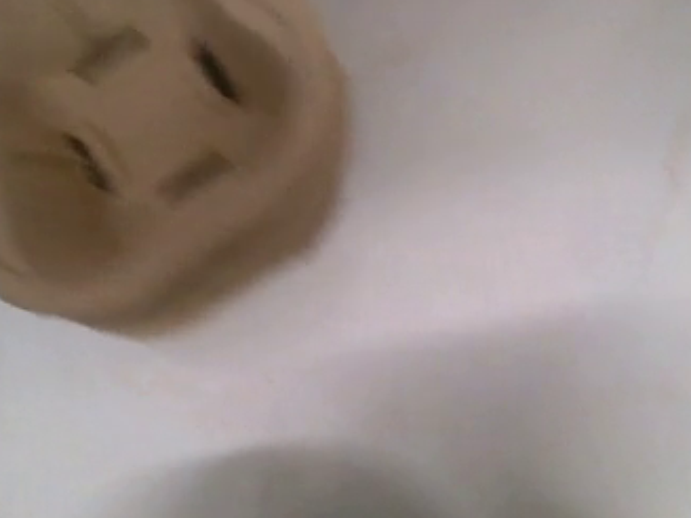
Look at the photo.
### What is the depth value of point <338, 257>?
0.307 m

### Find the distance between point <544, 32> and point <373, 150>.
0.082 m

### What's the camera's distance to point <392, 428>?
0.294 m

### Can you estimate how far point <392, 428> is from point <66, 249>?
0.132 m

